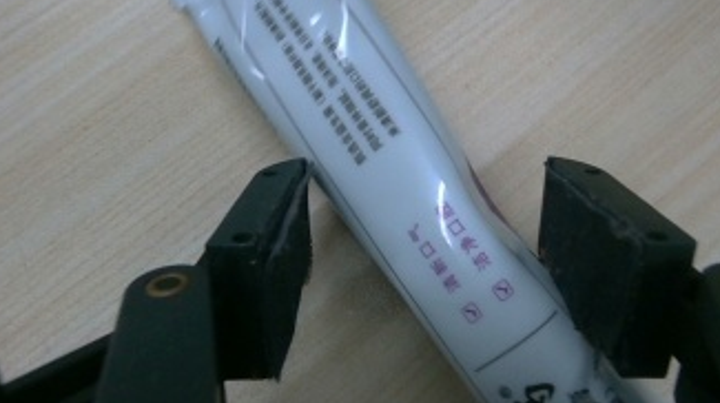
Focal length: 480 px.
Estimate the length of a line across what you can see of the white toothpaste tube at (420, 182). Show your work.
Physical size ~ 2.7 cm
Edge pixels: (352, 229), (462, 154)
Size in pixels = sqrt((462 - 352)**2 + (229 - 154)**2) = 133 px
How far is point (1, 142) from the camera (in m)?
0.12
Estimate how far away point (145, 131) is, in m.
0.13
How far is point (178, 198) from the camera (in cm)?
12.0
